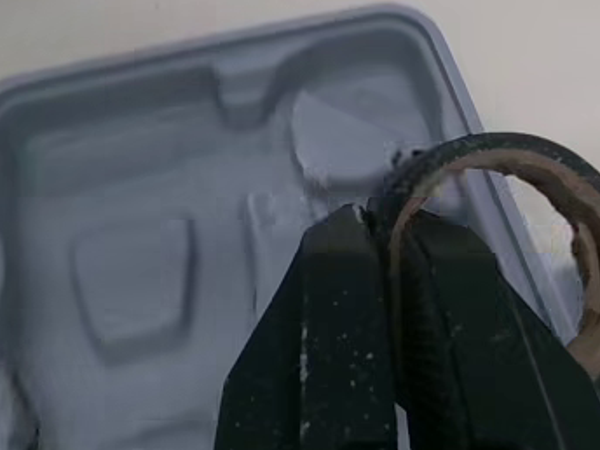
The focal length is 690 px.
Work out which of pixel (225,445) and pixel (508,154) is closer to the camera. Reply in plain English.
Pixel (225,445) sits closer.
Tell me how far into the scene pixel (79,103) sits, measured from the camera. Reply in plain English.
Approximately 0.173 meters.
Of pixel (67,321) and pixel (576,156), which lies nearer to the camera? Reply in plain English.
It's pixel (576,156).
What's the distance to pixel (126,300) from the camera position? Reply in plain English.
Pixel (126,300) sits about 0.158 meters away.
